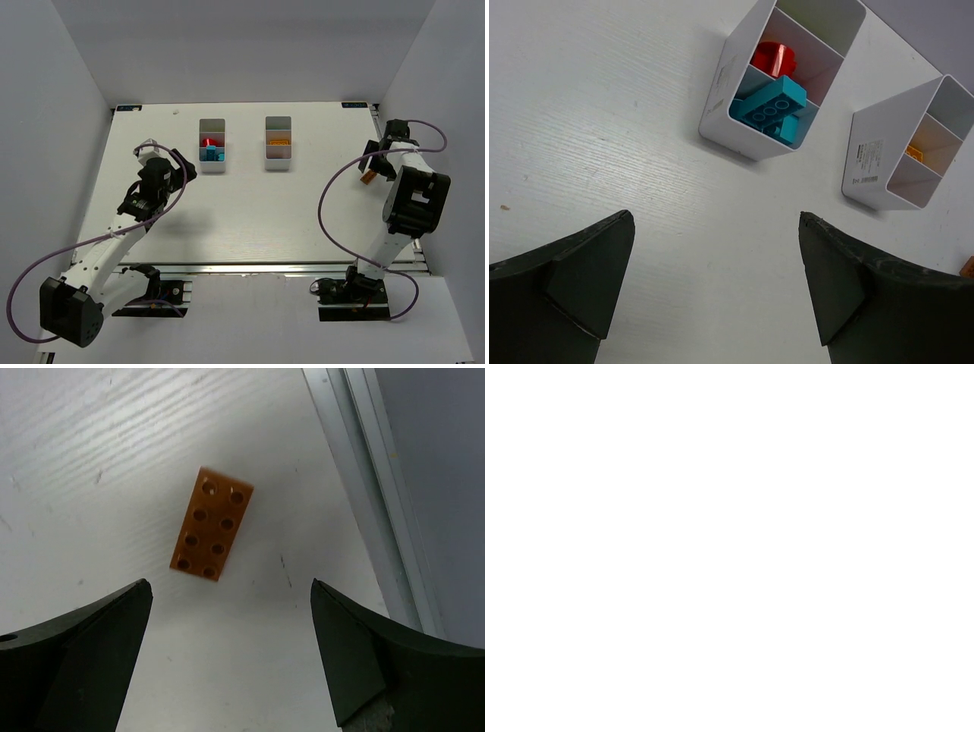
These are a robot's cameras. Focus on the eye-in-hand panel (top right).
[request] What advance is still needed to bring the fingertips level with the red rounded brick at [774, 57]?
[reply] 19.5 cm
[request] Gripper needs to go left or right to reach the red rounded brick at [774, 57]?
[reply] right
